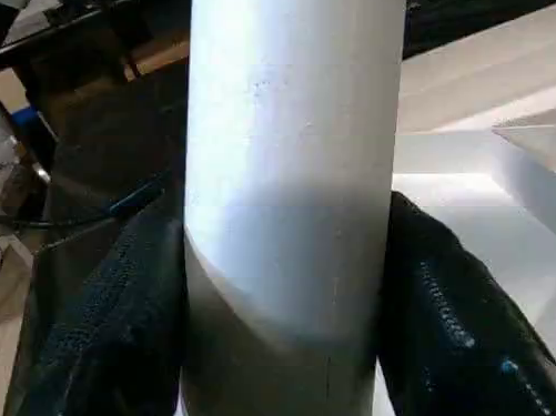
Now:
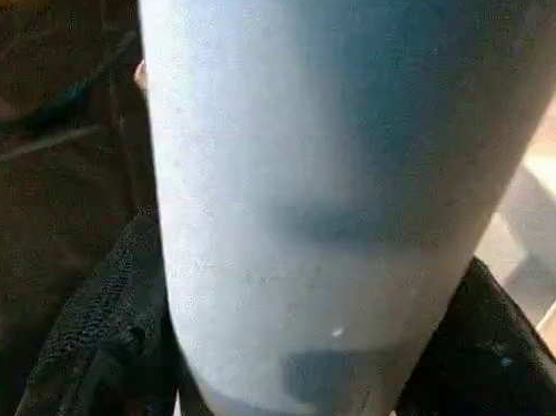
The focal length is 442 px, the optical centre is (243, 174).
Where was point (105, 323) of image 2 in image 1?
on the gripper
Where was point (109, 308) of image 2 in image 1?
on the gripper
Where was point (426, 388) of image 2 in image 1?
on the gripper
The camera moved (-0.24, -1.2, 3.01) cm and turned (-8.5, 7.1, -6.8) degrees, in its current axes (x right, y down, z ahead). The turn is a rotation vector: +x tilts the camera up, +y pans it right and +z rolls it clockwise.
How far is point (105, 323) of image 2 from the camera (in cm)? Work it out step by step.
Same point in image 1: it moves with the camera, so can't triangulate
Depth: about 6.4 cm
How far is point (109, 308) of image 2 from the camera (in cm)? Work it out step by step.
Same point in image 1: it moves with the camera, so can't triangulate
Depth: about 6.7 cm
